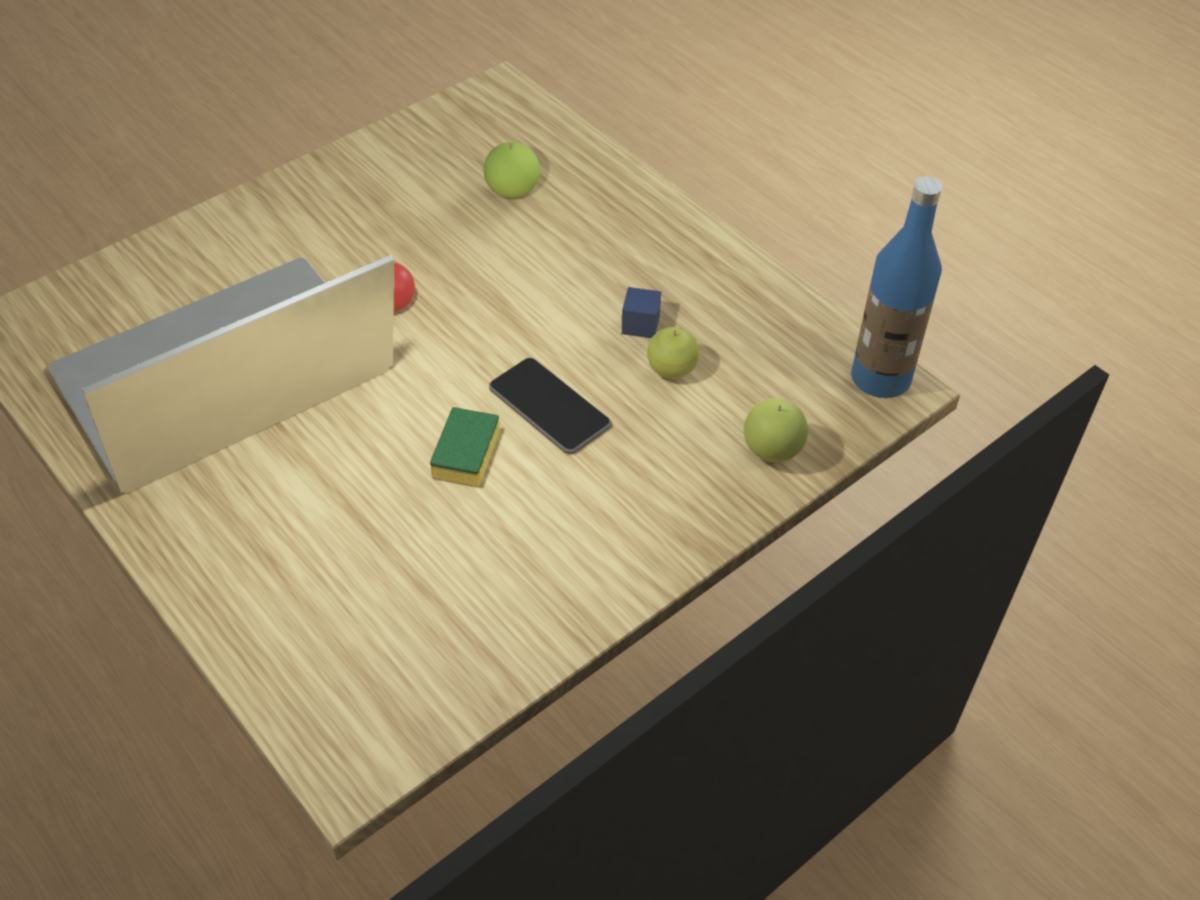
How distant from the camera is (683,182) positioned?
2.95 meters

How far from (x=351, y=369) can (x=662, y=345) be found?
0.38 m

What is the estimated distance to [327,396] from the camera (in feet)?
5.42

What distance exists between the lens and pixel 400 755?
4.430 feet

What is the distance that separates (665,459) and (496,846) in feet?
1.95

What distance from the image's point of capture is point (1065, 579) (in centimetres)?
228.7

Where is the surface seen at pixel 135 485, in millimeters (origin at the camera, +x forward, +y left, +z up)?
(1557, 536, -41)

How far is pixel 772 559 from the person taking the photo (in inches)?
90.88

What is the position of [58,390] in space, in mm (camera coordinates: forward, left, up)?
(1662, 667, 73)

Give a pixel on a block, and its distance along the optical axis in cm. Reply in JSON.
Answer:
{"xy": [641, 312], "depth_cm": 169.6}

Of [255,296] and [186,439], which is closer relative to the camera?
[186,439]

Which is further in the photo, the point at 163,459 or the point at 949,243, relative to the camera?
the point at 949,243

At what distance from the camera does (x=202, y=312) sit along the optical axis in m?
1.74

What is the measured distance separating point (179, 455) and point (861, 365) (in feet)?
2.68

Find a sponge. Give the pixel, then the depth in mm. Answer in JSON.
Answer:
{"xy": [465, 446], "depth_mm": 1572}

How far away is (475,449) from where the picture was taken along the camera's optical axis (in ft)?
5.15

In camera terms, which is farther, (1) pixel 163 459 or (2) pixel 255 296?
(2) pixel 255 296

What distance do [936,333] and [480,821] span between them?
132.4cm

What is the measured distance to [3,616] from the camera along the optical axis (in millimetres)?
2222
